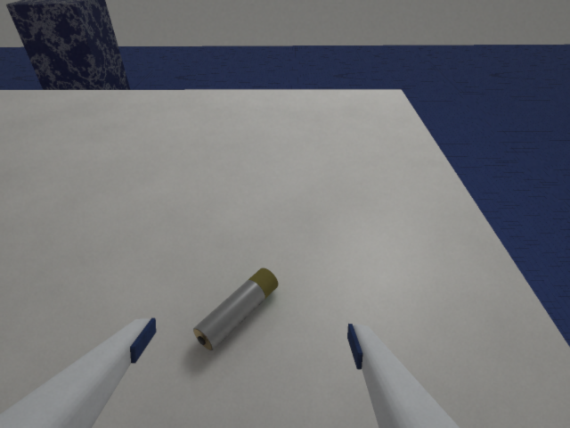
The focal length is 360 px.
> Compute the depth of point (x=190, y=93) in camera coordinates. Answer in m. Digits only.
0.455
> Of the two, the battery at (x=235, y=308) and point (x=100, y=118), which is closest to the camera?
battery at (x=235, y=308)
> What's the range from the camera to point (x=536, y=143)? Answer in m. Digits only.
2.318
> Identify the one closer to the camera: point (x=337, y=354) or point (x=163, y=247).
point (x=337, y=354)
